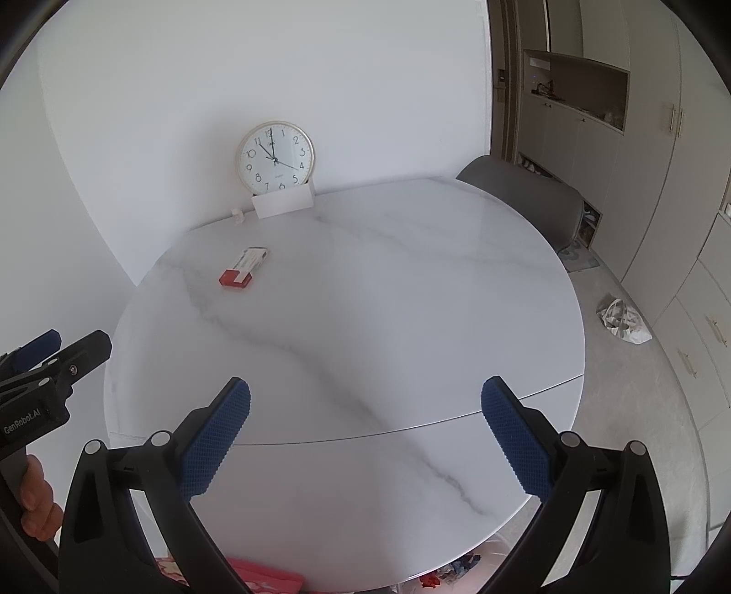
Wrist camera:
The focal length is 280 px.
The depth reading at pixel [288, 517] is 30.6 centimetres.
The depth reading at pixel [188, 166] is 74.5 centimetres.
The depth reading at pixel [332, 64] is 60.5 centimetres.
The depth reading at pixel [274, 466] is 36.2 centimetres.
